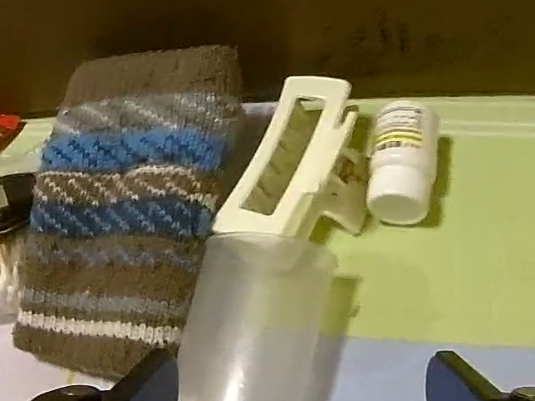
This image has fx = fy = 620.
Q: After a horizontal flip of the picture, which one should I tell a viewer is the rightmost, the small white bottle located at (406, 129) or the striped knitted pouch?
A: the striped knitted pouch
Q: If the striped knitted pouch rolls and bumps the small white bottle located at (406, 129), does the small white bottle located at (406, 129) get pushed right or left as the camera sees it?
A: right
